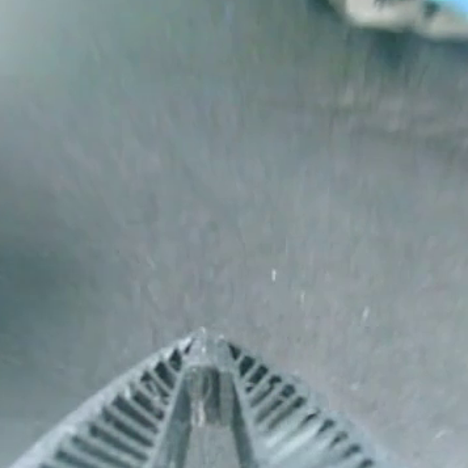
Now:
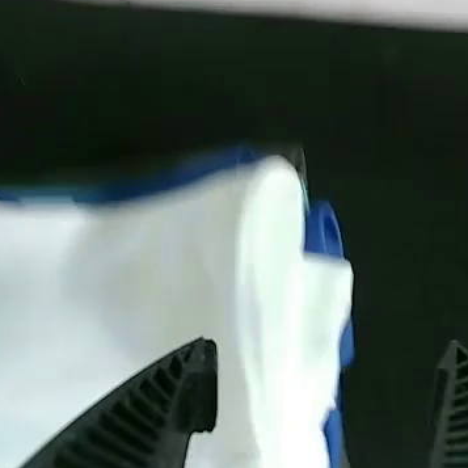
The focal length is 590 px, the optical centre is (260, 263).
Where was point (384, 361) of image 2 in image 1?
out of view
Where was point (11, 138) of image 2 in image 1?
out of view
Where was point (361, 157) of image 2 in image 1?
out of view
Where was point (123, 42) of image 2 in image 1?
out of view
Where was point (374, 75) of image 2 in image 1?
out of view
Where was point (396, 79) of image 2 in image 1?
out of view
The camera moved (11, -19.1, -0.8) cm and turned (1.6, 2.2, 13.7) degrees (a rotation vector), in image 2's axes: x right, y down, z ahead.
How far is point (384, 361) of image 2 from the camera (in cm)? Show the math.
Same point in image 1: out of view, so can't triangulate
Depth by eye ≈ 28.1 cm
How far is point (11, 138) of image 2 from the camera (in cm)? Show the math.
Same point in image 1: out of view, so can't triangulate
Depth by eye ≈ 26.5 cm
